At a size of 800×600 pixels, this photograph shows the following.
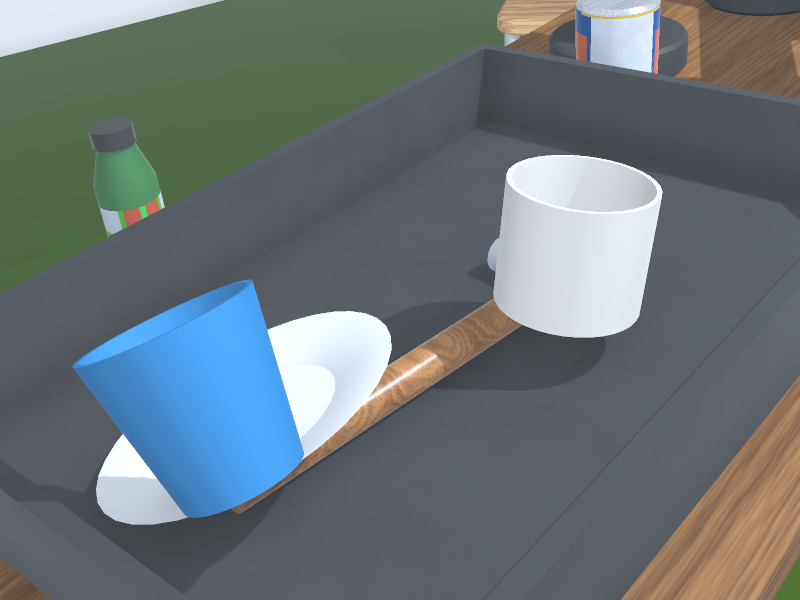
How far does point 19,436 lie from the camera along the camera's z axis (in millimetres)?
619

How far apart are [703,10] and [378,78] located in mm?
1772

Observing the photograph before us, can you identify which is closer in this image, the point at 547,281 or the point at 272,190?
the point at 547,281

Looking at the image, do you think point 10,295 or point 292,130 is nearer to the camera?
point 10,295

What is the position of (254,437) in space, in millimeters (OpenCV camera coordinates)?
(-65, 62, 449)

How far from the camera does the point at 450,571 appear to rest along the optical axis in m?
0.495

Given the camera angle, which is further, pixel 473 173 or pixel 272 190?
pixel 473 173

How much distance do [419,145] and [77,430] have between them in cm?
40.6

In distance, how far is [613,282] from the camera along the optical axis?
0.572m

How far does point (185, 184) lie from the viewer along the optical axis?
7.862 ft

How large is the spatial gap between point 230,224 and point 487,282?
0.195m

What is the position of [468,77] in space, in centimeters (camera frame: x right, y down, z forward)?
(6.2, -20.2, 90.9)

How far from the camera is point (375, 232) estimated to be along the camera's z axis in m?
0.793

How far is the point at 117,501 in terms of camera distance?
52.9 cm

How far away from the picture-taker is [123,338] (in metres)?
0.497

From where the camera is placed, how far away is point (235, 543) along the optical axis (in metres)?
0.525

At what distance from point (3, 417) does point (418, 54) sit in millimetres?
2523
